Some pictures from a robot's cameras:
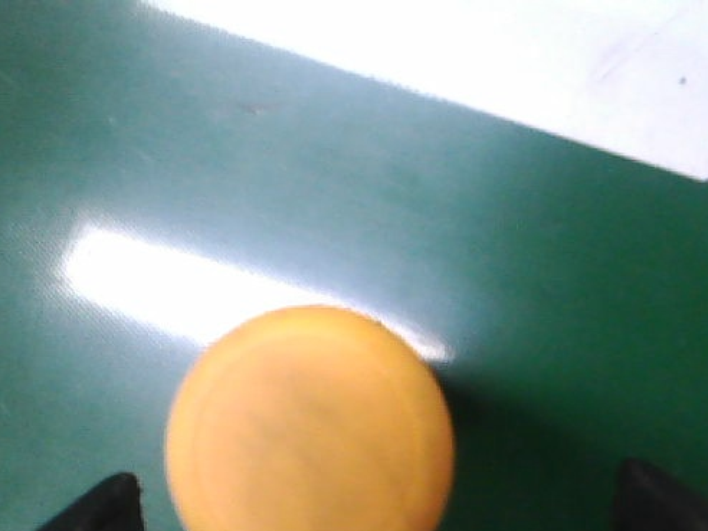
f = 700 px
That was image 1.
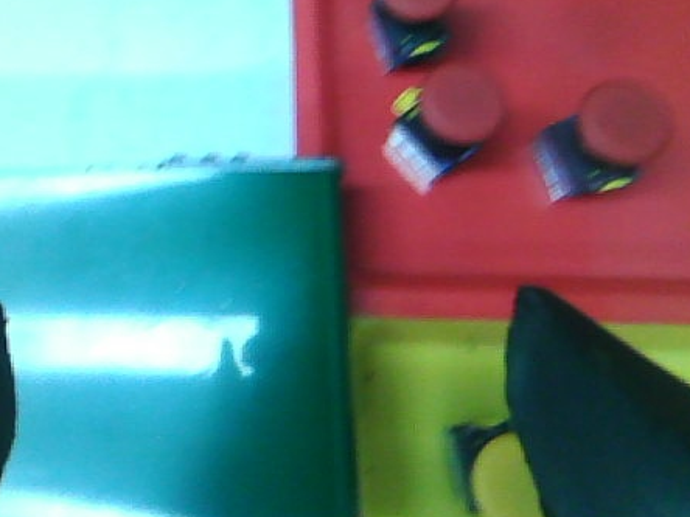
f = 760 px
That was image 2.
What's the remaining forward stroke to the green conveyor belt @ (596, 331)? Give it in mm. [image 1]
51
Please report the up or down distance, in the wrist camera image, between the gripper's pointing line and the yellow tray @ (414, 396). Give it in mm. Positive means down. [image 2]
+169
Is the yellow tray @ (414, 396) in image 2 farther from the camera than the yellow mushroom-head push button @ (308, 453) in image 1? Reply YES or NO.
YES
